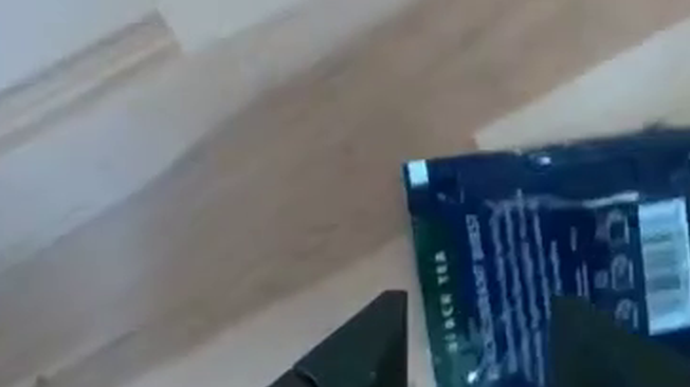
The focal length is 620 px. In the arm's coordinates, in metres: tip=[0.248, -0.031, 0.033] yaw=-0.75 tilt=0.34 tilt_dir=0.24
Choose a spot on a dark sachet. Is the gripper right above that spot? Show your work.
Dark sachet: pixel (584, 219)
Going straight down, the gripper lands at: (456, 295)
Error right in the image ≈ 0.028 m
Error up in the image ≈ 0.017 m
Image right, in the arm's axes = (cos(yaw), sin(yaw)) = (cos(-0.75), sin(-0.75)) = (0.732, -0.682)
Image up, in the arm's axes = (-sin(yaw), cos(yaw)) = (0.682, 0.732)
Move = error right × image right + error up × image up = 0.028 × (0.732, -0.682) + 0.017 × (0.682, 0.732) = (0.032, -0.007) m
Target = tip + move = (0.248, -0.031) + (0.032, -0.007) = (0.280, -0.038) m
Length of the move = √(0.032² + (-0.007)²) = 0.033 m
Lined up (within 0.02 m)? 0.033 ≥ 0.02, so no
